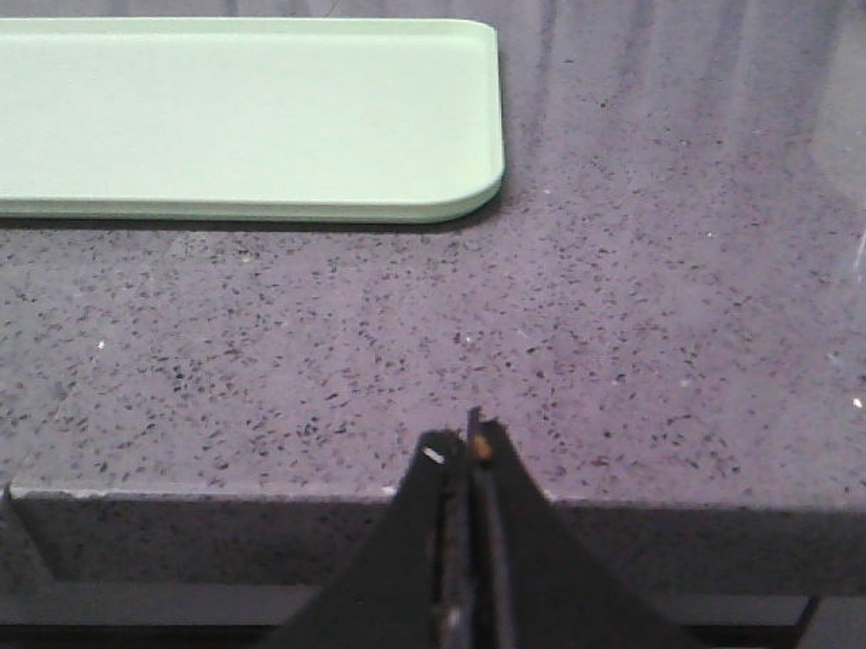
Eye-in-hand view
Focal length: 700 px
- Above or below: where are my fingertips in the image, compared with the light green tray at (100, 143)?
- below
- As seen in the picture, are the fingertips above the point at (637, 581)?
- yes
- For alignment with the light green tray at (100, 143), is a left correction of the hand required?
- yes
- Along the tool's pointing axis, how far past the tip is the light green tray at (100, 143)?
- 9.5 in
